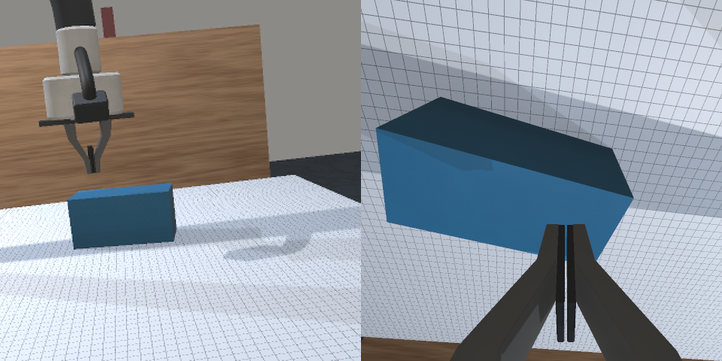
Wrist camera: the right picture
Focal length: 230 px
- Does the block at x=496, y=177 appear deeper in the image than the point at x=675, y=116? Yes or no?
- No.
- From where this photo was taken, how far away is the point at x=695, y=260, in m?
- About 0.216m.
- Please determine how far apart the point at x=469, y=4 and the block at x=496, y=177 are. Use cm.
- About 9.6cm.
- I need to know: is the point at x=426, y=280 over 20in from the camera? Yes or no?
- No.
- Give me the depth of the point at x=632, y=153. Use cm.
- About 16.3cm.
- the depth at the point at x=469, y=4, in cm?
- About 12.7cm.
